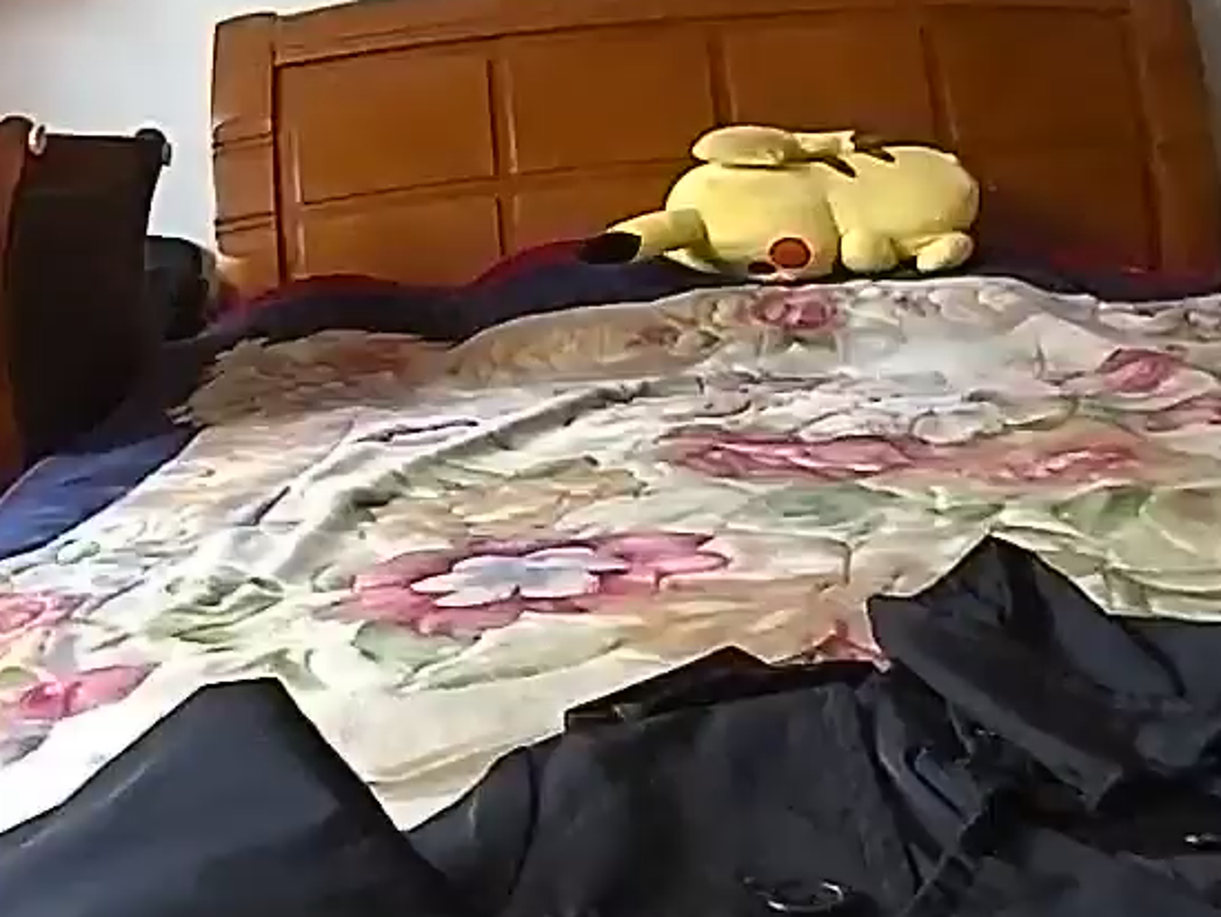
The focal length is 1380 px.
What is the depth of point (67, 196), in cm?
117.3
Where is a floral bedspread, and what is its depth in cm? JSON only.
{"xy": [451, 542], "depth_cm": 78.2}
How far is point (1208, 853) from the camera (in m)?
0.368
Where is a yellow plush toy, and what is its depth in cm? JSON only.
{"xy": [771, 200], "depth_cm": 160.6}
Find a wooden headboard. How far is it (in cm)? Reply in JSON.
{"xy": [438, 132], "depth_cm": 175.2}
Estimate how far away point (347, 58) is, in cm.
173.4
